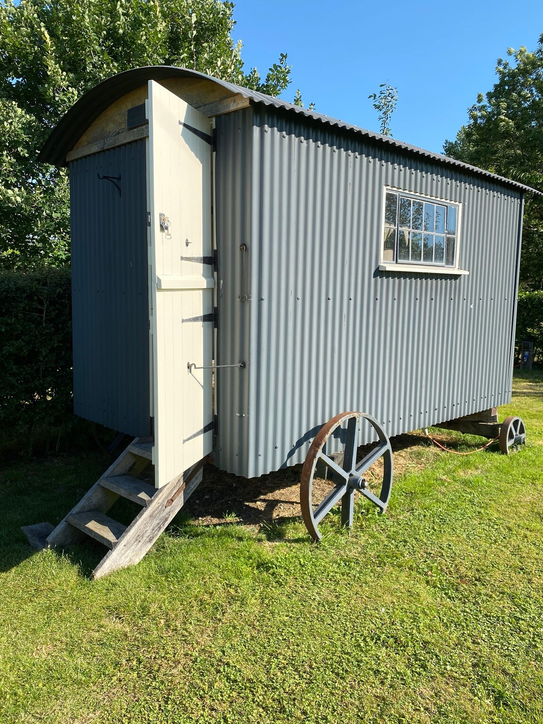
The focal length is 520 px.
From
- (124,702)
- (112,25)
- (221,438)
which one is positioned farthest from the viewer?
(112,25)

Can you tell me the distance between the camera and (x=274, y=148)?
3.91 m

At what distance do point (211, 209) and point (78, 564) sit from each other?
9.56ft

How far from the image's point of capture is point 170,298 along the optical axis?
3554 mm

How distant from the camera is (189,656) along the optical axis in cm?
303

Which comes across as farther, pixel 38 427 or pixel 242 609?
pixel 38 427

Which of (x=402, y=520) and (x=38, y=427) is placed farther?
(x=38, y=427)

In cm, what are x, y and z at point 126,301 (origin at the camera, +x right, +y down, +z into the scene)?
(-141, -59, 505)

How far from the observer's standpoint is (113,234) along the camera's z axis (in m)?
5.14

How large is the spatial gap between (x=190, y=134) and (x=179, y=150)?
218mm

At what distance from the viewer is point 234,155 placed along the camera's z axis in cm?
390

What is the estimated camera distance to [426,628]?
3323 millimetres

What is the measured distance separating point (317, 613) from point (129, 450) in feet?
7.02

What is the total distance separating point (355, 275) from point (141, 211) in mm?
2072

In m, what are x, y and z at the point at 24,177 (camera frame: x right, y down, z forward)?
(-5.13, -3.85, 10.75)

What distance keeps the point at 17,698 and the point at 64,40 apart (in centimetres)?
1156

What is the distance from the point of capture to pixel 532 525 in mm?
4828

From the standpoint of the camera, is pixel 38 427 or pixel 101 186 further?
pixel 38 427

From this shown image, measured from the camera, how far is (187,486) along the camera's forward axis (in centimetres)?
423

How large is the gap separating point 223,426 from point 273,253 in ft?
4.71

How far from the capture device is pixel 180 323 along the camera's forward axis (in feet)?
12.2

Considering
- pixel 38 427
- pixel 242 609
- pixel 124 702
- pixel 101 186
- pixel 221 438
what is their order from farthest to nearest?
pixel 38 427 > pixel 101 186 > pixel 221 438 > pixel 242 609 > pixel 124 702

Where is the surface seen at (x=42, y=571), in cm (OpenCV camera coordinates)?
(-170, 156, 385)
